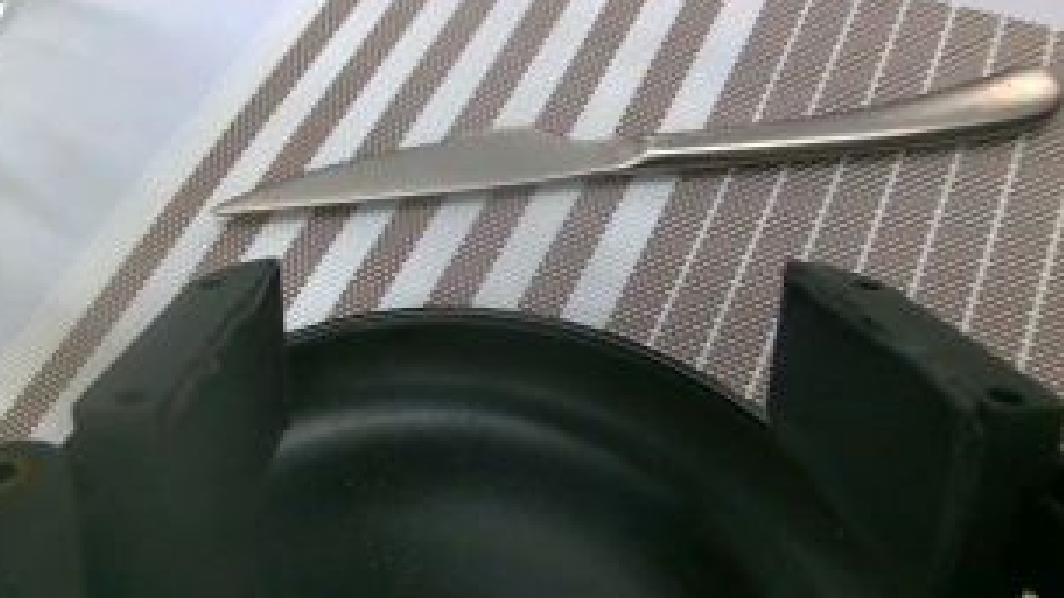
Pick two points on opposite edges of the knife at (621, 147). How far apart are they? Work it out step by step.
Real size ~ 21.9 cm
Endpoints: (258, 190), (1061, 97)
Size in the image = sqrt((1061 - 258)**2 + (190 - 97)**2) = 808 px
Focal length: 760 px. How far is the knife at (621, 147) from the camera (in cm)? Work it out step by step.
Depth = focal length * real size / size in the image = 760 * 21.9 / 808 = 20.6 cm
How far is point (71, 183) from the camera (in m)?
0.24
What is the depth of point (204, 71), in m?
0.26
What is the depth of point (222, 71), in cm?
25.7
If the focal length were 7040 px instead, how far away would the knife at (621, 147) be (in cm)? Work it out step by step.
Depth = focal length * real size / size in the image = 7040 * 21.9 / 808 = 190.8 cm
